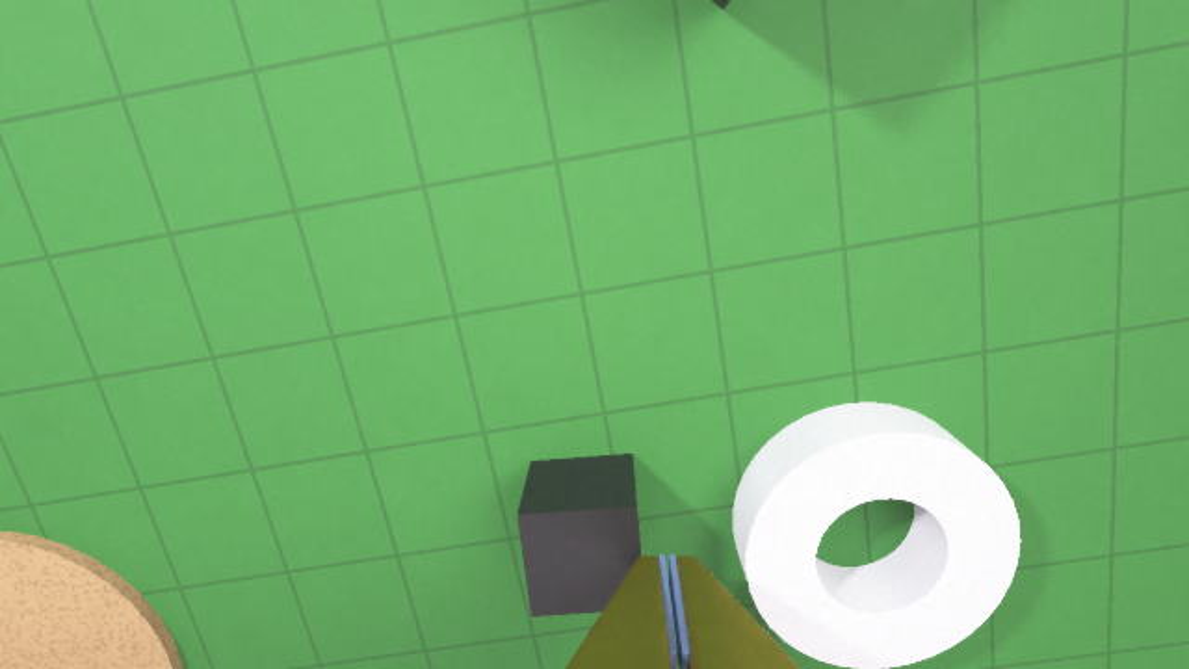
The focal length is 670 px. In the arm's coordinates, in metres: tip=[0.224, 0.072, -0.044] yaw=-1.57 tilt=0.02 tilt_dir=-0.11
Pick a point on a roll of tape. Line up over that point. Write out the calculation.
Roll of tape: pixel (890, 590)
Going straight down, the gripper lands at: (657, 503)
Gap right in the image ≈ 0.060 m
Gap up in the image ≈ -0.017 m
Image right, in the arm's axes = (cos(yaw), sin(yaw)) = (cos(-1.57), sin(-1.57)) = (0.001, -1.000)
Image up, in the arm's axes = (-sin(yaw), cos(yaw)) = (1.000, 0.001)
Move = gap right · image right + gap up · image up = 0.060 · (0.001, -1.000) + (-0.017) · (1.000, 0.001) = (-0.017, -0.060) m
New position = tip + move = (0.224, 0.072) + (-0.017, -0.060) = (0.207, 0.012) m
Length of the move = √((-0.017)² + (-0.060)²) = 0.062 m
Lined up before moving (within 0.02 m)? 0.062 ≥ 0.02, so no
